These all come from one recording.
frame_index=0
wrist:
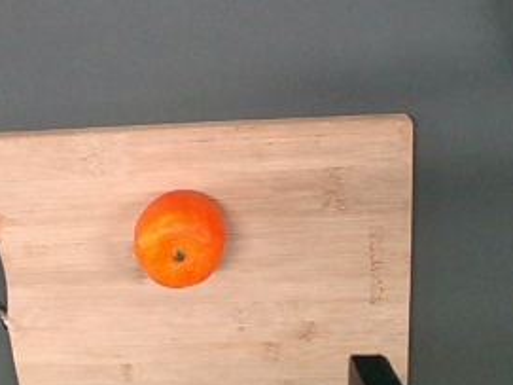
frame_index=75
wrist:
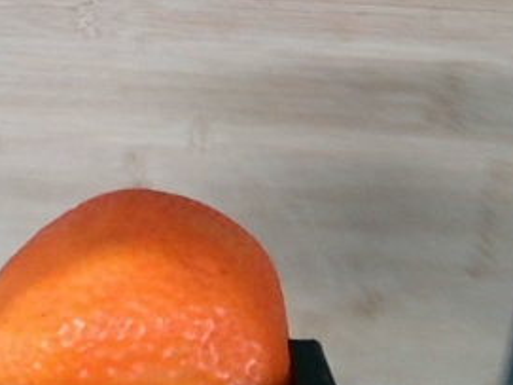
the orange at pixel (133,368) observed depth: 130 mm
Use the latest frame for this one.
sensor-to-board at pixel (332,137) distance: 381 mm
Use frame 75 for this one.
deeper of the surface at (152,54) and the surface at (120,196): the surface at (152,54)
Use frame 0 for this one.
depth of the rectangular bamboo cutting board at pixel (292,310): 605 mm
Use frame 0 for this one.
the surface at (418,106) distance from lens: 557 mm
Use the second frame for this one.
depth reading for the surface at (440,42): 361 mm
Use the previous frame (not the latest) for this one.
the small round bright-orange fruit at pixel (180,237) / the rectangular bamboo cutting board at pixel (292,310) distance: 133 mm
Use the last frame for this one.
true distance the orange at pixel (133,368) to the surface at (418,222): 292 mm
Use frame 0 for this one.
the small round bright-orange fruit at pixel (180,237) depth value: 521 mm
